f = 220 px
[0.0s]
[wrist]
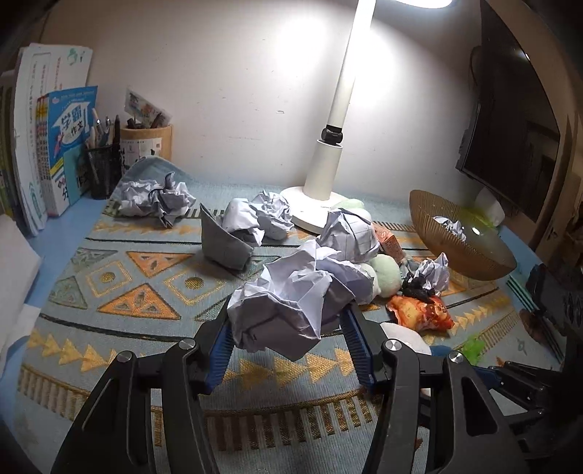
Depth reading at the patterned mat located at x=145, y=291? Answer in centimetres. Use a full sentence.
The patterned mat located at x=145, y=291 appears at a camera distance of 17.7 cm.

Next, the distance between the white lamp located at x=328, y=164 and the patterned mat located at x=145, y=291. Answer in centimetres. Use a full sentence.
Taking depth into account, the white lamp located at x=328, y=164 and the patterned mat located at x=145, y=291 are 32.1 cm apart.

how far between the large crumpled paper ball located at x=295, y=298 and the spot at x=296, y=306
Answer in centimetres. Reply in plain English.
Straight-line distance, the large crumpled paper ball located at x=295, y=298 to the spot at x=296, y=306: 0.8 cm.

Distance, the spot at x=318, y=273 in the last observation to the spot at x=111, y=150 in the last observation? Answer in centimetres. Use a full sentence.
The distance of the spot at x=318, y=273 in the last observation from the spot at x=111, y=150 in the last observation is about 39.2 cm.

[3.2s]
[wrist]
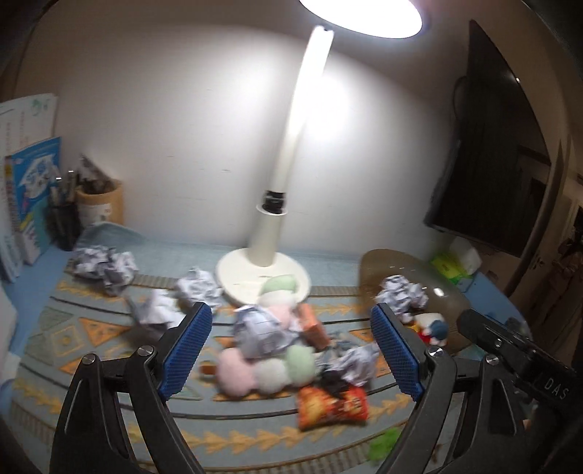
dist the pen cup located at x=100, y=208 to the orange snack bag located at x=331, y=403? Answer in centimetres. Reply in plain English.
Straight-line distance, the pen cup located at x=100, y=208 to the orange snack bag located at x=331, y=403: 41.7 cm.

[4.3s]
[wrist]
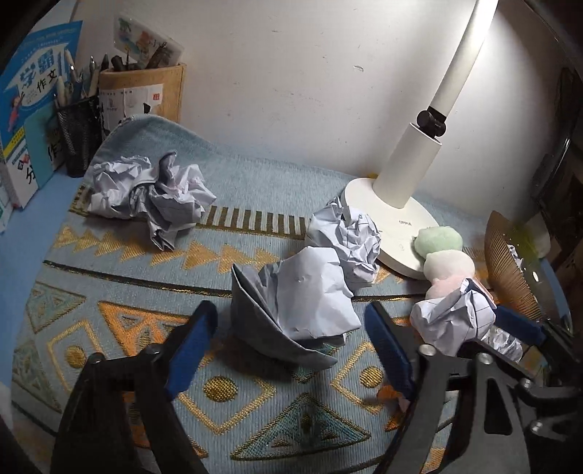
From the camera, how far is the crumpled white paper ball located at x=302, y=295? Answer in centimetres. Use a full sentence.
In camera coordinates, the crumpled white paper ball located at x=302, y=295 has a depth of 9.3 cm.

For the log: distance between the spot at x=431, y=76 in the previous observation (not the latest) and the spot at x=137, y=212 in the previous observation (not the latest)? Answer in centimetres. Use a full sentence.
The estimated distance from the spot at x=137, y=212 in the previous observation (not the latest) to the spot at x=431, y=76 in the previous observation (not the latest) is 69.2 cm.

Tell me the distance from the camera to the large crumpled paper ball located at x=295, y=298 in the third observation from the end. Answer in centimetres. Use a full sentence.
Measured from the camera, the large crumpled paper ball located at x=295, y=298 in the third observation from the end is 9.3 cm away.

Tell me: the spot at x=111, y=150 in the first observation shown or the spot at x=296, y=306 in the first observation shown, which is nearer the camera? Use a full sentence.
Comparing the spot at x=111, y=150 in the first observation shown with the spot at x=296, y=306 in the first observation shown, the nearer to the camera is the spot at x=296, y=306 in the first observation shown.

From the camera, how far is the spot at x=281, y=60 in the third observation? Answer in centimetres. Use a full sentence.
The estimated depth of the spot at x=281, y=60 in the third observation from the camera is 18.6 cm.

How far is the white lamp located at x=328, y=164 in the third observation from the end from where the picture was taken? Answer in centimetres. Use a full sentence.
Looking through the camera, the white lamp located at x=328, y=164 in the third observation from the end is about 35.3 cm away.

